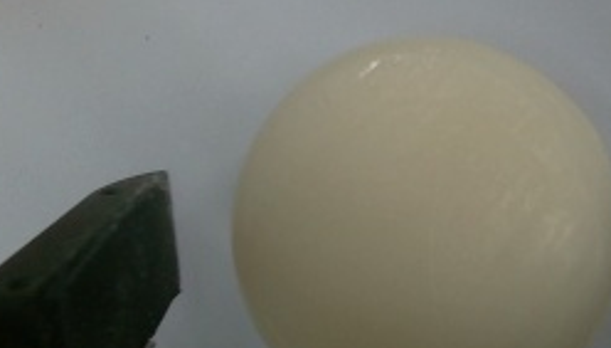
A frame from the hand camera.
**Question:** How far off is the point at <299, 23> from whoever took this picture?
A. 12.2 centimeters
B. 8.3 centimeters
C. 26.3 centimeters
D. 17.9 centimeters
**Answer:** A

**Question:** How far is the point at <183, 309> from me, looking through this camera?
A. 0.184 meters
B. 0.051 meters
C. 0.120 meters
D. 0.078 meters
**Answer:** C

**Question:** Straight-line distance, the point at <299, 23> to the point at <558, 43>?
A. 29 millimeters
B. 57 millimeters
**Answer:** B

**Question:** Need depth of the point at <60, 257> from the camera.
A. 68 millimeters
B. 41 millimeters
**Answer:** A

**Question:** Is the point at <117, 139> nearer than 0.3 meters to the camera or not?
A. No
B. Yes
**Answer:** B

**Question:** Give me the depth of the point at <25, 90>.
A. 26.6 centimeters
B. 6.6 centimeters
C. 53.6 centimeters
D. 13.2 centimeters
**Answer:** D

